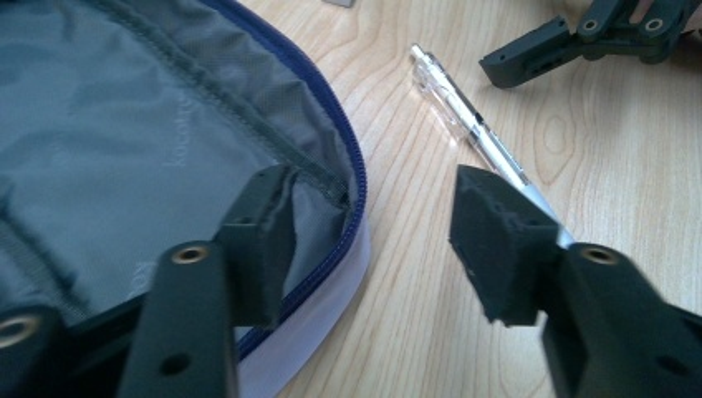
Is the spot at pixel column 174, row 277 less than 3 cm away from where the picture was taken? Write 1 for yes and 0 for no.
0

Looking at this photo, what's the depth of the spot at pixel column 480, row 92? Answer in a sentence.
I'd estimate 19.3 cm.

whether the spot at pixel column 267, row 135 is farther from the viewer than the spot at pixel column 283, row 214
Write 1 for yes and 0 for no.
1

